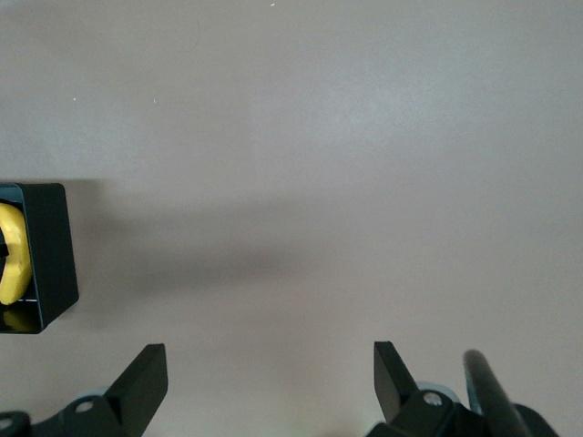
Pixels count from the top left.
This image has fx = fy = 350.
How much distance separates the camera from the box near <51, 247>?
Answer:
57 cm.
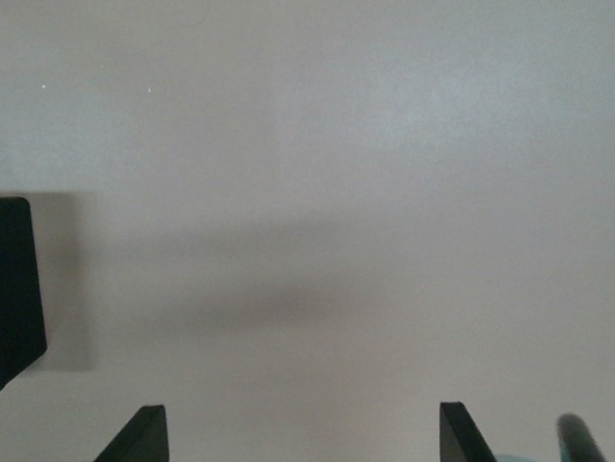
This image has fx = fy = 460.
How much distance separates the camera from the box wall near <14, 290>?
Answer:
59 cm.
